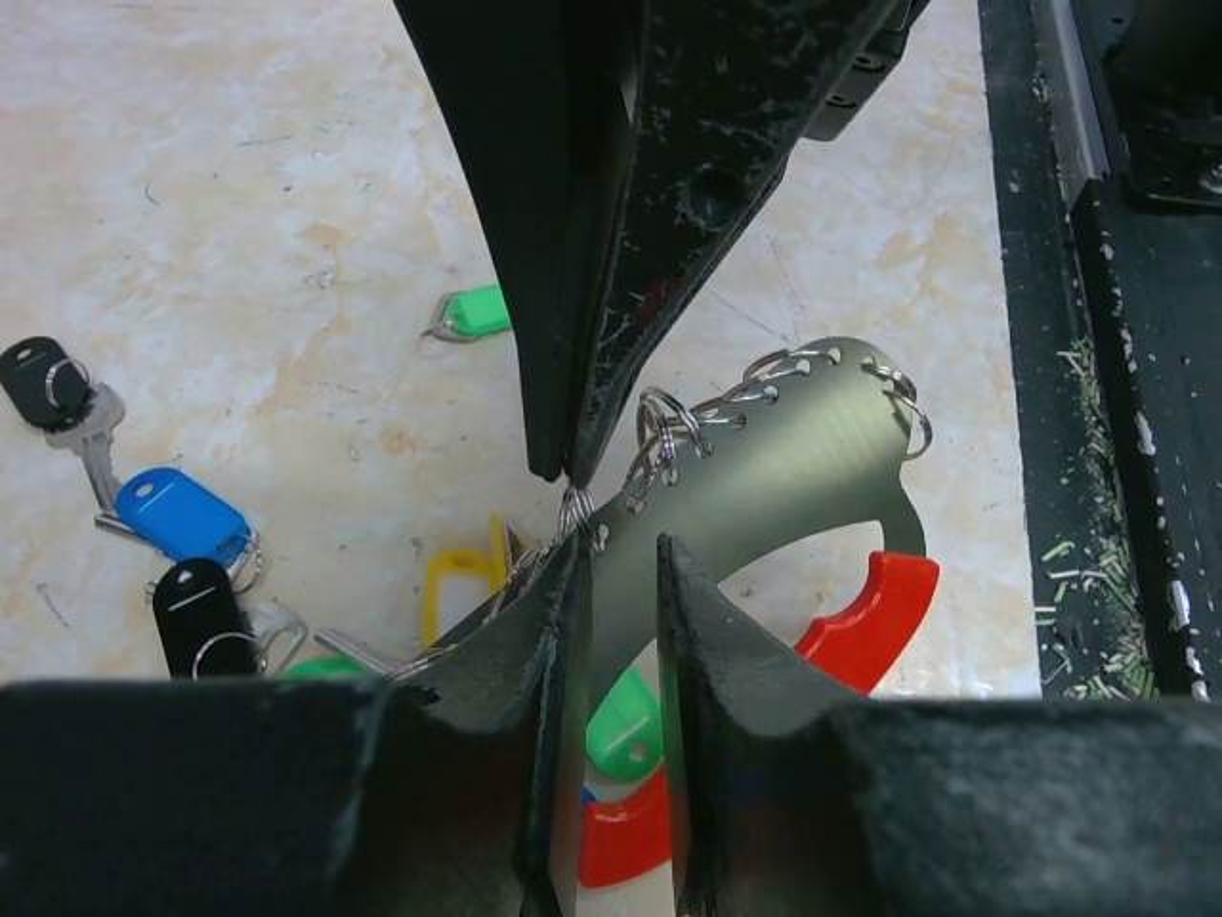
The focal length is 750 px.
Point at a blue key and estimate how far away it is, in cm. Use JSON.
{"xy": [180, 516], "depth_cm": 22.9}
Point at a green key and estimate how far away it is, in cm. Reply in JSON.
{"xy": [625, 726], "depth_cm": 18.9}
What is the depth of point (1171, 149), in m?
0.331
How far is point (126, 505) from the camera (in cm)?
23.2
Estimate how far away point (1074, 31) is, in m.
0.406
